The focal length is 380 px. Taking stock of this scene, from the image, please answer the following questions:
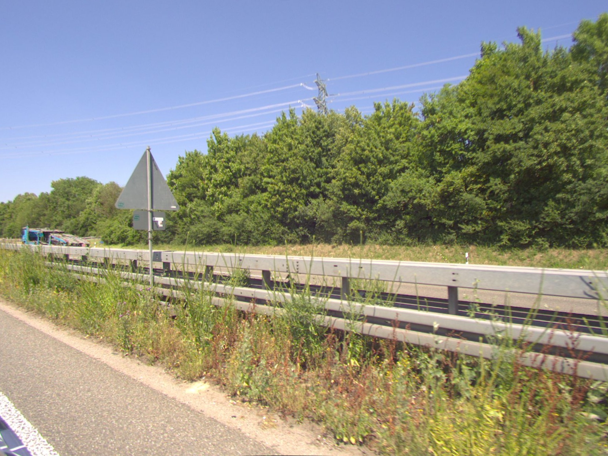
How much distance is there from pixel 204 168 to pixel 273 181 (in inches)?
570

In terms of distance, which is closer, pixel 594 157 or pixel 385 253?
pixel 594 157

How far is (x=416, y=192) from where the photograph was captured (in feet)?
86.2

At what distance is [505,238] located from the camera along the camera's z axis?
2330 cm

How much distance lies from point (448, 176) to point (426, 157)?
196 inches

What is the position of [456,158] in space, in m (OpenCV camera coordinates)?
(10.85, -4.80, 27.55)

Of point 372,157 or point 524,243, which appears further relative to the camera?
point 372,157

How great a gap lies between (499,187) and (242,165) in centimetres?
2683

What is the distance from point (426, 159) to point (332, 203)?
26.5 feet

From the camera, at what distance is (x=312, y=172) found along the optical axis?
34.3m

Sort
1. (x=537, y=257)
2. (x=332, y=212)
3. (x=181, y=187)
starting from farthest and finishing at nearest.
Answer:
1. (x=181, y=187)
2. (x=332, y=212)
3. (x=537, y=257)

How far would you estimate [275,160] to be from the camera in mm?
35847

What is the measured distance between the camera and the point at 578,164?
20640 mm

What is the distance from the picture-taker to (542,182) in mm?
23045

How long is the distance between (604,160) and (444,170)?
8575 millimetres

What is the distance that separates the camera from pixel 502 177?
2356cm

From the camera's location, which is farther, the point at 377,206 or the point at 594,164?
the point at 377,206

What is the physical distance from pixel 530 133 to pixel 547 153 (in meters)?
2.43

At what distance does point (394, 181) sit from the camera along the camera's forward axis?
96.8 ft

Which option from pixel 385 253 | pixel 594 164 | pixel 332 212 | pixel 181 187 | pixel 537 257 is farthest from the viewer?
pixel 181 187

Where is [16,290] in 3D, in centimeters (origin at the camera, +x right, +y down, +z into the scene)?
(-663, 141, 847)

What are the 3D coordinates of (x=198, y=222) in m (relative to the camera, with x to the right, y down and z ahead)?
(-12.20, -0.58, 43.29)

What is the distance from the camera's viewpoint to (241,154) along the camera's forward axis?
41615 mm
